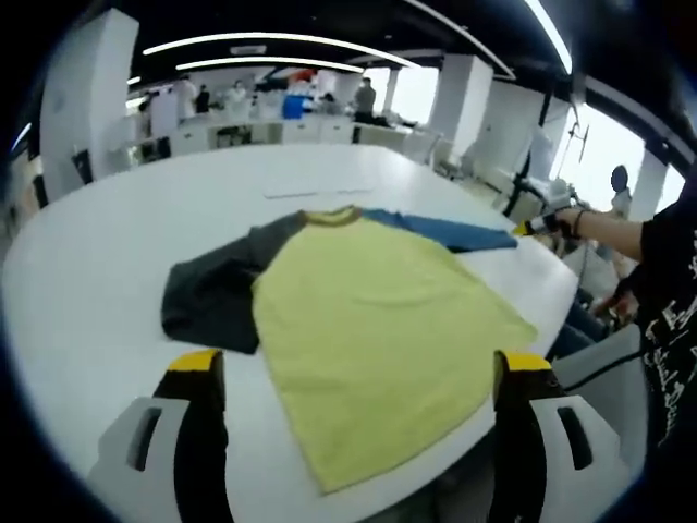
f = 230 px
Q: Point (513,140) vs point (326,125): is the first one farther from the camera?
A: yep
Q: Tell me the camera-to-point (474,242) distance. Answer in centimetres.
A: 49 cm
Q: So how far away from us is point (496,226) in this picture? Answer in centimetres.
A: 61 cm
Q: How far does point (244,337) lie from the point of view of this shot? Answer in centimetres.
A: 23 cm
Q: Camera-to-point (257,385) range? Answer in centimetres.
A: 19 cm
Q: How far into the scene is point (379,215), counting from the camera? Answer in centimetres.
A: 51 cm
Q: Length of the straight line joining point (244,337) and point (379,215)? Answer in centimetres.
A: 38 cm
